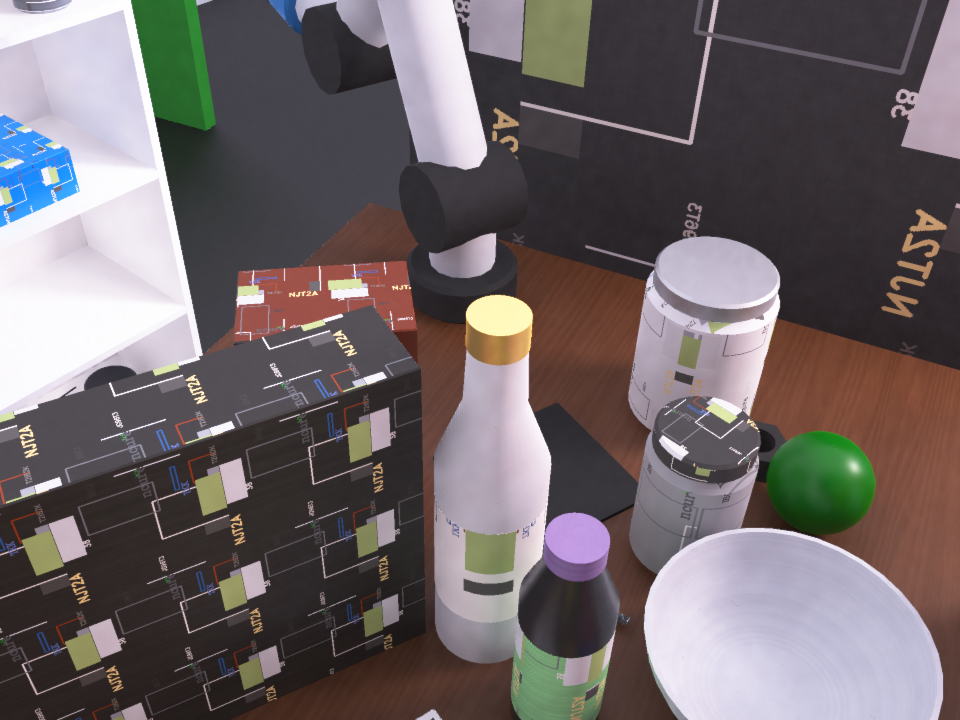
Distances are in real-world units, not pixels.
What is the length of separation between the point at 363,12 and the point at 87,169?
703 millimetres

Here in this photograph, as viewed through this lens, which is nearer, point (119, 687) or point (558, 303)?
point (119, 687)

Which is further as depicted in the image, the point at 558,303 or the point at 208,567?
the point at 558,303

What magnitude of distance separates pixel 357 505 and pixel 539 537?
101 mm

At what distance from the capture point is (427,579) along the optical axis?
2.025 feet

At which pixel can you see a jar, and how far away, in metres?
(704, 325), 0.642 metres

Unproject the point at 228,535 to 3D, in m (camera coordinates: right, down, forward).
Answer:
(-0.116, 0.081, 0.456)

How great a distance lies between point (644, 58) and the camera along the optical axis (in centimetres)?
85.7

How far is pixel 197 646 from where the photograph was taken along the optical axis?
1.612ft

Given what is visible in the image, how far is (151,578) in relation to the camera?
44.8 centimetres

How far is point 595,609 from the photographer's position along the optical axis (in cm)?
46.4

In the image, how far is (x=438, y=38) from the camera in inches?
28.62

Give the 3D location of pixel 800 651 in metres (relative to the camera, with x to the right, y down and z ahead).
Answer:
(0.187, 0.170, 0.579)

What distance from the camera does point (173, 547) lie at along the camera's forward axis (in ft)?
1.453

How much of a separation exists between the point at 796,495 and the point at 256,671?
0.339 meters

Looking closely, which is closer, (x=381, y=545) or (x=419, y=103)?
(x=381, y=545)

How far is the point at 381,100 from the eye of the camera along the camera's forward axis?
8.346 feet

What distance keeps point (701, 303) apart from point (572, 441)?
5.58 inches
